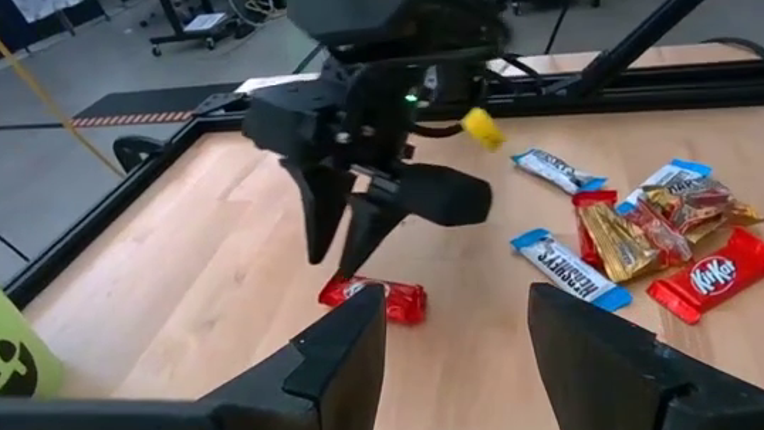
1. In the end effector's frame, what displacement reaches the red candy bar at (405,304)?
Left 1.8 centimeters; down 10.9 centimeters; forward 20.0 centimeters
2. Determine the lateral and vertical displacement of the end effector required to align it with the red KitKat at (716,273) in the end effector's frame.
Right 19.7 centimeters; down 7.9 centimeters
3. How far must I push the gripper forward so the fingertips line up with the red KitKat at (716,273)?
19.0 centimeters
